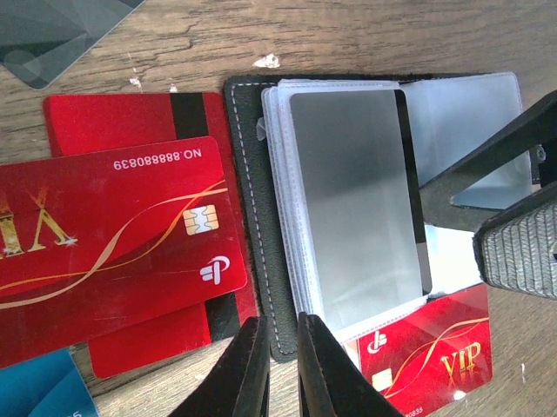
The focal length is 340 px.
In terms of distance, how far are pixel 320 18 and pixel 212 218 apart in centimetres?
9.2

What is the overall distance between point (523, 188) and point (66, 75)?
0.19 meters

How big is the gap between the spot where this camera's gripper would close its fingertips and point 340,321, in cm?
3.6

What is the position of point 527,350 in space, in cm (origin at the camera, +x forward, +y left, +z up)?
(19.7, -14.3, -8.1)

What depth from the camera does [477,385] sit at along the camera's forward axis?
17.6cm

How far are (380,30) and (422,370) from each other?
157mm

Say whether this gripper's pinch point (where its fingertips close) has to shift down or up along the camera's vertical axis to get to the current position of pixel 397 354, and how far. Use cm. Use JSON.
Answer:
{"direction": "down", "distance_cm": 3.0}

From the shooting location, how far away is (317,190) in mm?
120

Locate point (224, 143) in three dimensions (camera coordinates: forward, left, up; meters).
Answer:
(0.119, 0.020, 0.024)

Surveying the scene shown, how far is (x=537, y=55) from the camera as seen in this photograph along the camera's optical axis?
7.91 inches

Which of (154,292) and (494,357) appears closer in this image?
(154,292)

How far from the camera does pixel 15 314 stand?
0.09 m

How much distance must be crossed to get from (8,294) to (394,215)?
0.13 meters

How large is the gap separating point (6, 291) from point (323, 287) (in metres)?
0.09

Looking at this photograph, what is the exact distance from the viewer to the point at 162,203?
109 millimetres

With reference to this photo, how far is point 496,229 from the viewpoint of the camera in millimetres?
80

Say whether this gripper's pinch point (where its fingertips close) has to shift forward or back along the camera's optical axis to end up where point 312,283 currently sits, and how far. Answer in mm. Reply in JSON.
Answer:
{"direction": "forward", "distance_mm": 24}

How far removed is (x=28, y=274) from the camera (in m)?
0.09

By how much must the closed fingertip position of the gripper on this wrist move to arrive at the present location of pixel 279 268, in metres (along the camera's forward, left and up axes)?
(0.029, 0.001, 0.014)

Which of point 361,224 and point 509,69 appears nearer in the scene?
point 361,224

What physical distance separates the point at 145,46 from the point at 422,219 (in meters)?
0.12

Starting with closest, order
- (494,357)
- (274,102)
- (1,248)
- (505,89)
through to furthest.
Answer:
(1,248) < (274,102) < (505,89) < (494,357)

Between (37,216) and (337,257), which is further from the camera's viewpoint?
(337,257)

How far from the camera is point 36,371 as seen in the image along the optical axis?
3.74 inches

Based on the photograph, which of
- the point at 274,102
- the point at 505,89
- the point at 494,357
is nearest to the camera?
the point at 274,102

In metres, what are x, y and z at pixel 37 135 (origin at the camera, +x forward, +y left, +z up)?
(0.096, 0.070, 0.022)

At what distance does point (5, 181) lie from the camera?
92 millimetres
